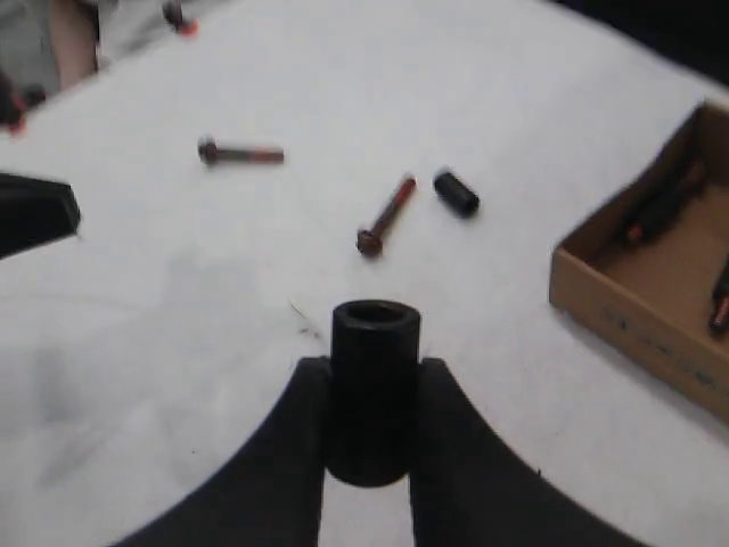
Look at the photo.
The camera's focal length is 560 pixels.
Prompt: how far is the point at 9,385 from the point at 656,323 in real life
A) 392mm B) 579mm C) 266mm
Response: A)

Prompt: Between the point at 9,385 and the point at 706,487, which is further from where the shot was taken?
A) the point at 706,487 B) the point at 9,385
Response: B)

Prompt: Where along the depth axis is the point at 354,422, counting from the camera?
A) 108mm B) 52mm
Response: A)

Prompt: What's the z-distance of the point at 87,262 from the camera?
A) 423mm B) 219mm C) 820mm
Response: A)

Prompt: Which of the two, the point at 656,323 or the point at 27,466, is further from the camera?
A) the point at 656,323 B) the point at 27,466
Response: B)

